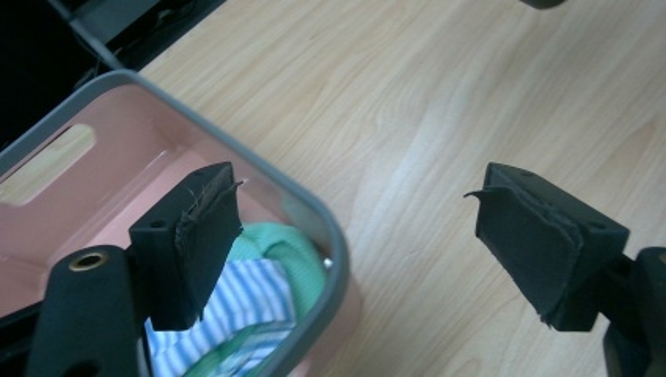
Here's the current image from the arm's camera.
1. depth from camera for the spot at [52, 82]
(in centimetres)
130.9 centimeters
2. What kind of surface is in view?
Light wood-grain surface
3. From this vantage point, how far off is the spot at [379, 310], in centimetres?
21.0 centimeters
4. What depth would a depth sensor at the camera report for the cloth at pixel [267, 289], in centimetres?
21.4 centimeters
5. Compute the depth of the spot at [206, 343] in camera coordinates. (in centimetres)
18.8 centimeters
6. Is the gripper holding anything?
No, its jaws are open and empty.
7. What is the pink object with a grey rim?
A plastic bin
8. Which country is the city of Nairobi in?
Kenya
